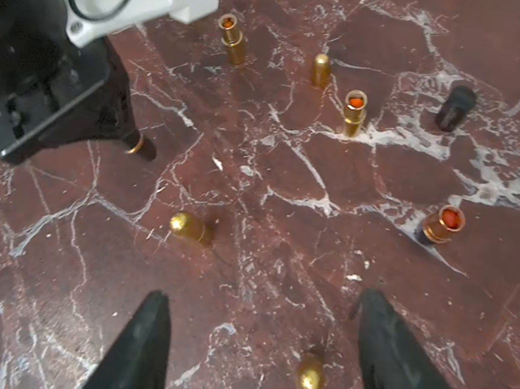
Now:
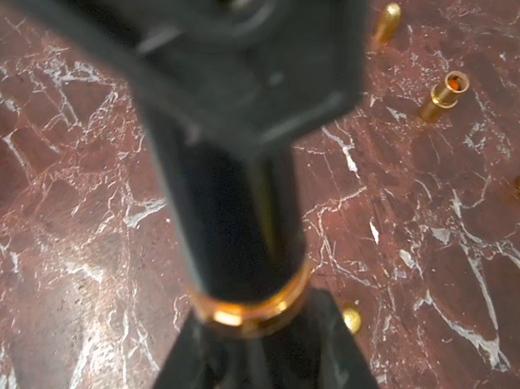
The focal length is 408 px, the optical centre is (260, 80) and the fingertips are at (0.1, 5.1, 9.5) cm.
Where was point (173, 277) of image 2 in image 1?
[65, 277]
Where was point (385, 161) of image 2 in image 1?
[213, 107]
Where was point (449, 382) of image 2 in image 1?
[299, 243]
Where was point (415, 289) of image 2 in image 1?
[259, 189]
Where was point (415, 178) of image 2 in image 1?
[238, 109]
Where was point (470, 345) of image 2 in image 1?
[308, 209]
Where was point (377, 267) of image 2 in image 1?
[226, 187]
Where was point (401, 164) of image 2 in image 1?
[226, 103]
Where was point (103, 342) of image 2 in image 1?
[17, 358]
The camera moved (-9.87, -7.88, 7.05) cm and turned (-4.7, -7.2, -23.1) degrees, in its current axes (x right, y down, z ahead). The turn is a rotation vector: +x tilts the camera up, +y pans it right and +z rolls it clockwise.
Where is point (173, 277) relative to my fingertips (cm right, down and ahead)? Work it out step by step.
In image 1: (65, 277)
Lens distortion: small
With the camera's turn undone = (65, 277) rotated by (4.7, 7.2, 23.1) degrees = (79, 154)
Shift in y = 154 - 277 = -123 px
Pixels from centre = 154 - 80 = 74 px
Depth = (focal length · move down - pixels from centre · move ahead) / shift = (408 · (-7.88) - 74 · 7.05) / (-123) = (-3215.04 - 521.7) / (-123) = -3736.74 / (-123) = 30.4 cm
Right of the camera ≈ -6.5 cm
Down from the camera ≈ 13.8 cm
Offset = (right, down, depth) - fingertips = (-6.5, 13.8, 30.4) - (0.1, 5.1, 9.5) = (-6.6, 8.7, 20.9) cm
Between the fingers? no
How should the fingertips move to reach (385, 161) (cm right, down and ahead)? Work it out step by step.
In image 1: (213, 107)
Lens distortion: small
With the camera's turn undone = (213, 107) rotated by (4.7, 7.2, 23.1) degrees = (263, 64)
Shift in x = 263 - 385 = -122 px
Pixels from centre = 263 - 260 = 3 px
Depth = (focal length · move right - pixels from centre · move ahead) / shift = (408 · (-9.87) - 3 · 7.05) / (-122) = (-4026.96 - 21.15) / (-122) = -4048.11 / (-122) = 33.2 cm
Right of the camera ≈ 10.2 cm
Down from the camera ≈ 6.2 cm
Offset = (right, down, depth) - fingertips = (10.2, 6.2, 33.2) - (0.1, 5.1, 9.5) = (10.1, 1.1, 23.7) cm
Between the fingers? no
